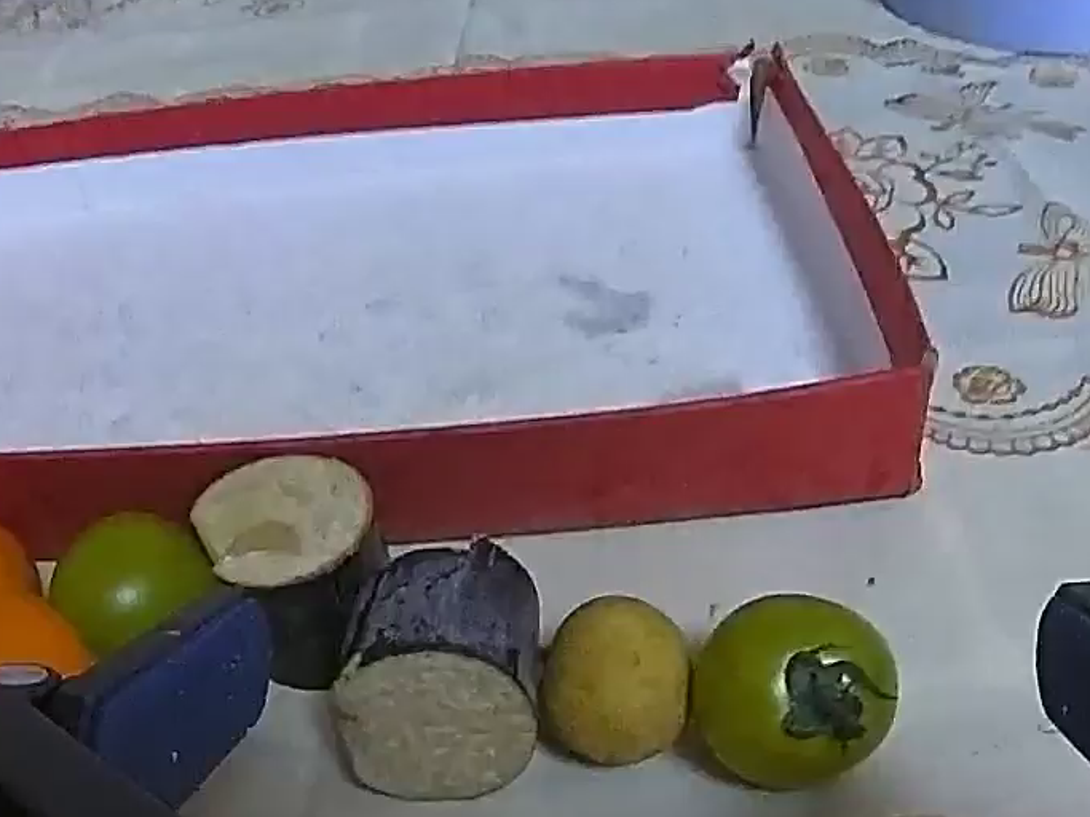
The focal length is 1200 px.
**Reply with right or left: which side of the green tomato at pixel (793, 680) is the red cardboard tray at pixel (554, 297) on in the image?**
left

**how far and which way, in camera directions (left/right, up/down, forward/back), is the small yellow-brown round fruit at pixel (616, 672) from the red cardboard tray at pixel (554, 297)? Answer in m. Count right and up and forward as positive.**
(+0.022, -0.063, -0.142)

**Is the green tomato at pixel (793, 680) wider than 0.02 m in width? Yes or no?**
Yes

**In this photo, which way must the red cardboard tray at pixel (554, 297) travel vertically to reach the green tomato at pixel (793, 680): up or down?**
down

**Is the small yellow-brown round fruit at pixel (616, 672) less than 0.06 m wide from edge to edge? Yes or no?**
Yes

